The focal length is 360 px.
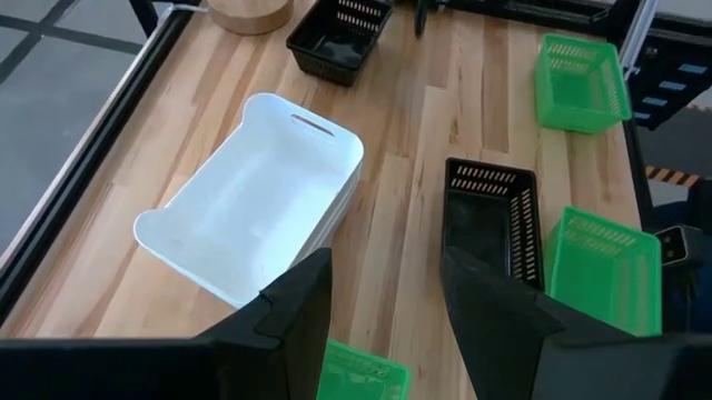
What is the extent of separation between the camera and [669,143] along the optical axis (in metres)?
1.423

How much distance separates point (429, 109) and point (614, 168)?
0.935 ft

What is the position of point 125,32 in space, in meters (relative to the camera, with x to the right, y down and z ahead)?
(-1.117, -0.815, 1.704)

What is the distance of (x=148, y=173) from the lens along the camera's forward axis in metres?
0.462

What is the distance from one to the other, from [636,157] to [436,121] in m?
0.308

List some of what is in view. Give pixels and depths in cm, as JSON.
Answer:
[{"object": "white baskets", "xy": [250, 200], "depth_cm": 42.6}]

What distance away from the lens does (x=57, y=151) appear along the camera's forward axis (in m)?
1.400

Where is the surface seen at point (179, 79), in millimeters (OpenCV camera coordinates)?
(-268, -185, 534)

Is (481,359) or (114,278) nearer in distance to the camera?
(481,359)

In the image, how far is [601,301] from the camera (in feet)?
1.426

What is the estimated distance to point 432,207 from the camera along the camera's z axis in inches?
18.66

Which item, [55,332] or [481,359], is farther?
[55,332]

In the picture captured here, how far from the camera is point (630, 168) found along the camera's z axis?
52.8 cm

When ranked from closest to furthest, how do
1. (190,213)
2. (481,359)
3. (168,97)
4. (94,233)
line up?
(481,359)
(190,213)
(94,233)
(168,97)

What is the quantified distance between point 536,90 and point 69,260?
0.684m

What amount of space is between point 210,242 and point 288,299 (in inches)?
14.10

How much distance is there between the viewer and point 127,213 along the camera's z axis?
436 mm

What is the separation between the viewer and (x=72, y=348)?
0.110ft
